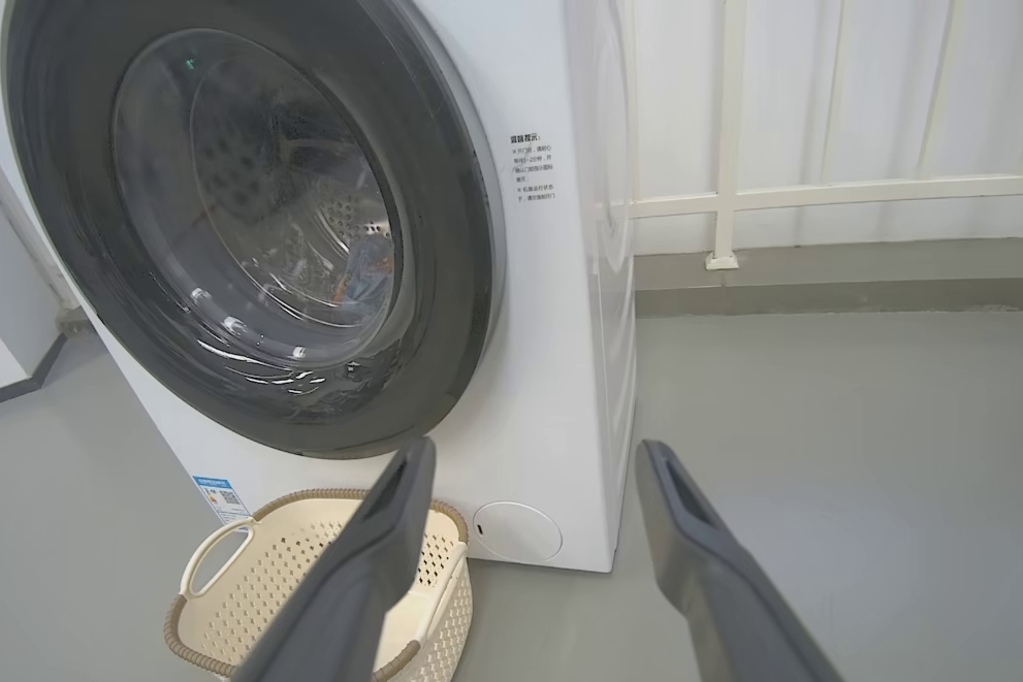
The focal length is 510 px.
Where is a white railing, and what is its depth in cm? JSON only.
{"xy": [816, 192], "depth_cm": 108.9}
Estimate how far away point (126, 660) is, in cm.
59.5
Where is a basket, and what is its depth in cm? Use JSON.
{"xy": [219, 615], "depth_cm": 53.3}
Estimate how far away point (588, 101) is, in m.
0.379
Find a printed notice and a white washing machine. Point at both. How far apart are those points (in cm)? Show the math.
Printed notice: pixel (532, 151), depth ≈ 35.5 cm
White washing machine: pixel (352, 117), depth ≈ 34.7 cm
Gap across the image ≈ 12.5 cm
Depth gap = 35.5 - 34.7 = 0.8 cm
Total distance = √(gap across the image² + depth gap²) = √(12.5² + 0.8²) = 12.5 cm
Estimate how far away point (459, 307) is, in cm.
39.0
